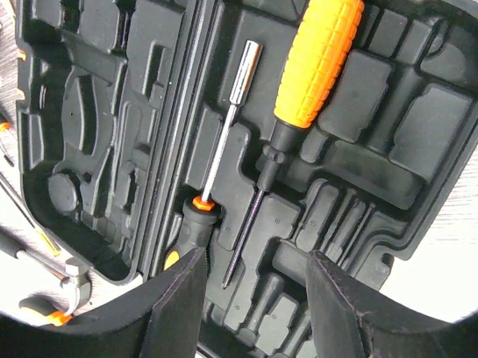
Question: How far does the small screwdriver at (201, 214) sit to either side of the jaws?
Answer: About 3.5 centimeters to the left.

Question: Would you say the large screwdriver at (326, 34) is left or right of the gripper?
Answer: Right.

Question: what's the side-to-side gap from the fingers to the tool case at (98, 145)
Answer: 12.8 centimeters to the left or so.

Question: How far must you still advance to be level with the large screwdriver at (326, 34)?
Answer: About 7.8 centimeters.

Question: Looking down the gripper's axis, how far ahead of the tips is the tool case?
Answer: About 13.7 centimeters.

